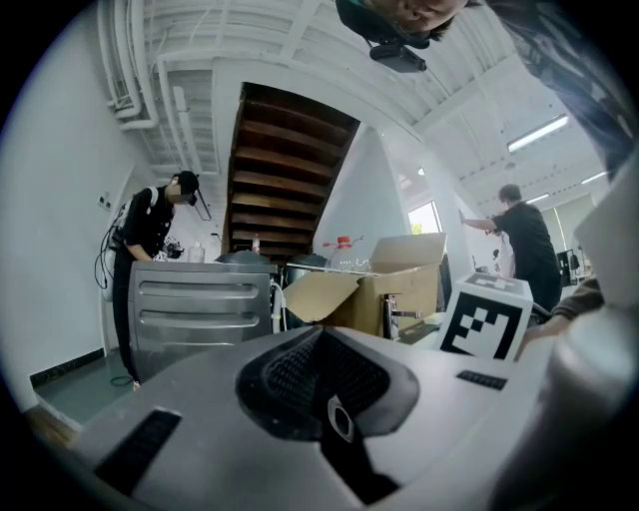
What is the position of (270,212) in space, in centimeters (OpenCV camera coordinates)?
(-73.1, -61.5, 205.5)

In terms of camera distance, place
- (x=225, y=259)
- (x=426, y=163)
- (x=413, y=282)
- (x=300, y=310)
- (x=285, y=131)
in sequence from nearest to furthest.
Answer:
(x=300, y=310)
(x=413, y=282)
(x=225, y=259)
(x=285, y=131)
(x=426, y=163)

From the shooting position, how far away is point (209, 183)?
7.031ft

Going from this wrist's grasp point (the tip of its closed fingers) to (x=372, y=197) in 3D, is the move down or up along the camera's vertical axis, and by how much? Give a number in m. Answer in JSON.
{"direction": "up", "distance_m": 0.636}

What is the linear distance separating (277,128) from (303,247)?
1825 mm

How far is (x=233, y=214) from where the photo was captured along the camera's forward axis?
72.53 inches

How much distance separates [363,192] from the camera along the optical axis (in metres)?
1.530

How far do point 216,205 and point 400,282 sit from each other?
3.770 meters

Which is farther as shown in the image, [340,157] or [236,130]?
[340,157]

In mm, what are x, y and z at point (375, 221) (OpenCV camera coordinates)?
(528, -327, 1385)

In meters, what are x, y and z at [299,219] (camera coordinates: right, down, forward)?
(-0.339, -0.552, 2.265)

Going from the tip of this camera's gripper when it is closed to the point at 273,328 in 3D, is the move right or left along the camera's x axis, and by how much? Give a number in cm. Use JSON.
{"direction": "left", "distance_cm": 17.5}

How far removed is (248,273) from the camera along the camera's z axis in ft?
1.568

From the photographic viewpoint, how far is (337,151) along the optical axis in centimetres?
161.8

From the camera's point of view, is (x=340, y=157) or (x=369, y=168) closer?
(x=369, y=168)

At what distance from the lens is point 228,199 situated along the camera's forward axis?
1.614m

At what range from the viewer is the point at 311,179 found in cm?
183.2

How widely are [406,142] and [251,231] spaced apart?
8.014 ft

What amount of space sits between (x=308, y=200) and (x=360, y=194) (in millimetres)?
803

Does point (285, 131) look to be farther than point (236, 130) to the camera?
Yes

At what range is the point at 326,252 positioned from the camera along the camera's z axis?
7.111ft

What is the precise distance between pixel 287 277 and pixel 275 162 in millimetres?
1305

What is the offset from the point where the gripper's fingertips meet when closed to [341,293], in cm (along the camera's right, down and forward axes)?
(6.0, 7.5, 37.0)

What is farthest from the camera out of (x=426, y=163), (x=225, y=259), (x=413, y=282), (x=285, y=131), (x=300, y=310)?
(x=426, y=163)

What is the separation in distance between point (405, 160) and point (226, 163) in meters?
2.503

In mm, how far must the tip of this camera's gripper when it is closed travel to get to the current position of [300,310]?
425

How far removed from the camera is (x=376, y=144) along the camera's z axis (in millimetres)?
1344
